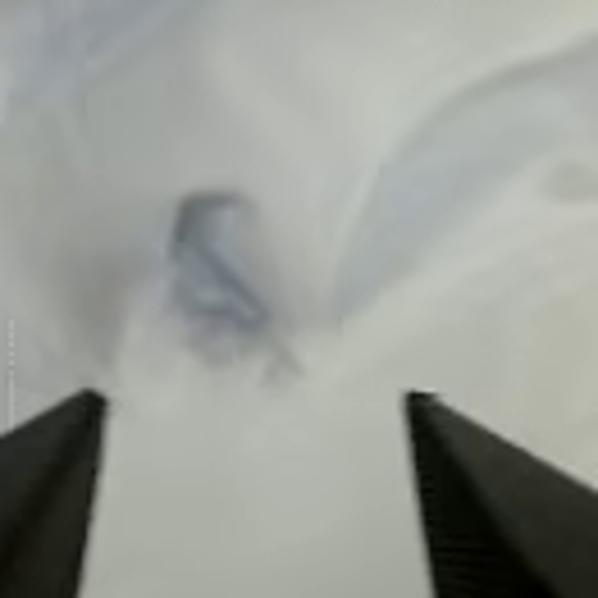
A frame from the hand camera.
Is the point at (417, 248) less than 0.3 metres away from where the picture was taken? Reply YES or NO.

YES

The point at (458, 125) is how far from the camera? Give it in meters. A rough figure will do. Just the number.

0.24

Taking 0.4 metres as the threshold, is the point at (299, 66) beyond it from the camera? Reply YES or NO.

NO

